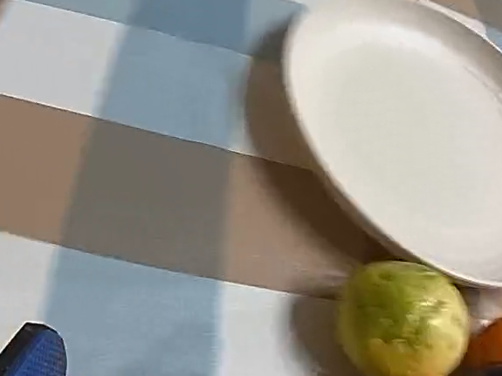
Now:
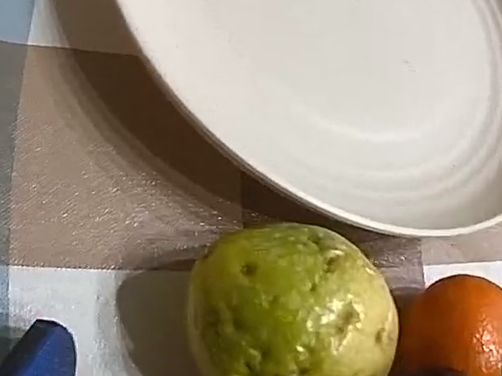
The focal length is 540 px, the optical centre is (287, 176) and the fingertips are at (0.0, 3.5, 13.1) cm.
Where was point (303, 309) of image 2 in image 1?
[416, 295]
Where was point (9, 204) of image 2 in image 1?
[219, 241]
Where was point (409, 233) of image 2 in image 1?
[475, 282]
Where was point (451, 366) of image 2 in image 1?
[501, 360]
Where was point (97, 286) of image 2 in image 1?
[277, 302]
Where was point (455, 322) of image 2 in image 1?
out of view
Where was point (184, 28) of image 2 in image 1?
[334, 146]
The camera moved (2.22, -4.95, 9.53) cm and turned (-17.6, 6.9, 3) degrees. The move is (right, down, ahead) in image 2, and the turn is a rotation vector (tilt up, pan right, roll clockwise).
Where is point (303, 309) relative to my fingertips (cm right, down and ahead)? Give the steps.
Same point in image 1: (416, 295)
Lens distortion: small
Without the rotation = (416, 295) rotated by (17.6, -6.9, -3) degrees = (348, 121)
Disparity in y = 121 - 309 = -188 px
Pixels from centre = 121 - 176 = -55 px
Depth = (focal length · move down - pixels from centre · move ahead) / disparity = (540 · (-4.95) - (-55) · 9.53) / (-188) = (-2673 - (-524.15)) / (-188) = -2148.85 / (-188) = 11.4 cm
Right of the camera = (x - centre x) · depth / focal length = (303 - 287) · 11.4 / 540 = 0.3 cm
Down from the camera = (y - centre y) · depth / focal length = (309 - 176) · 11.4 / 540 = 2.8 cm
From the fingertips = (right, down, depth) - fingertips = (0.3, 2.8, 11.4) - (0.0, 3.5, 13.1) = (0.3, -0.7, -1.7) cm
Is that point where the fingertips would close? maybe
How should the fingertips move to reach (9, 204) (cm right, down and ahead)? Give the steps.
Same point in image 1: (219, 241)
Lens distortion: too large to triangulate
Depth by eye ≈ 14.2 cm
Right of the camera ≈ -8.1 cm
Down from the camera ≈ 0.8 cm
From the fingertips = (right, down, depth) - fingertips = (-8.1, 0.8, 14.2) - (0.0, 3.5, 13.1) = (-8.1, -2.7, 1.1) cm
Is that point where the fingertips would close? no
